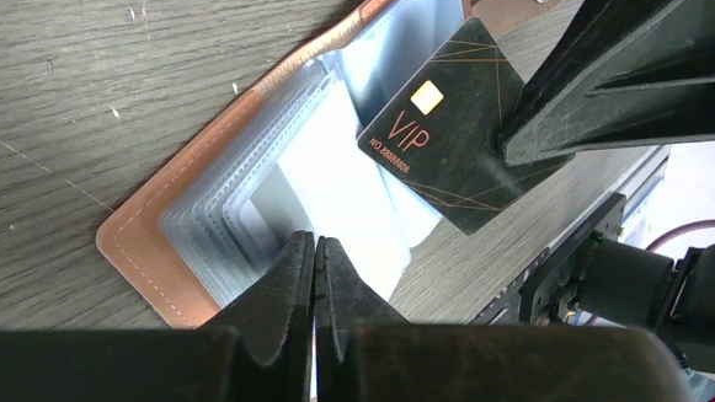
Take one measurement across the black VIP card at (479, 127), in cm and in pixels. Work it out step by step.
Actual size: about 5.3 cm
Edge pixels: (416, 191), (523, 84)
Size in pixels = sqrt((523 - 416)^2 + (191 - 84)^2) = 151 px
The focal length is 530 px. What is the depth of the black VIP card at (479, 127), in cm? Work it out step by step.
Depth = focal length * actual size / size in pixels = 530 * 5.3 / 151 = 18.6 cm
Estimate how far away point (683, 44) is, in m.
0.171
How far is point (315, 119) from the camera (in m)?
0.150
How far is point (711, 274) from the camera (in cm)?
36.0
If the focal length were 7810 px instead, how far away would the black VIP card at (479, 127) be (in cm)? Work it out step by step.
Depth = focal length * actual size / size in pixels = 7810 * 5.3 / 151 = 274.1 cm
